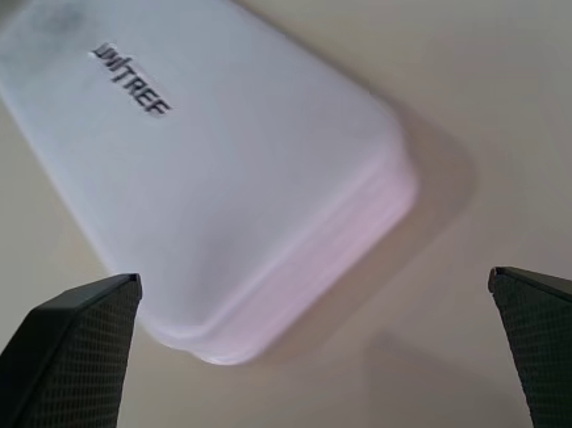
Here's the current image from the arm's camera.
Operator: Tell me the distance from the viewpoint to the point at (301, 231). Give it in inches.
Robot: 4.6 inches
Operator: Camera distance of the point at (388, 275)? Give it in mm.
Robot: 141 millimeters
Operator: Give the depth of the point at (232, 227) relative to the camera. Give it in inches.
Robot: 4.9 inches
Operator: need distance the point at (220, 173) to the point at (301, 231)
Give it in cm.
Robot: 3.0 centimeters
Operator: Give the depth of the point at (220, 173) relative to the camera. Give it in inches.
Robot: 5.2 inches
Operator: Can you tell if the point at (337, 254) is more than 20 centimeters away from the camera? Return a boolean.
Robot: false
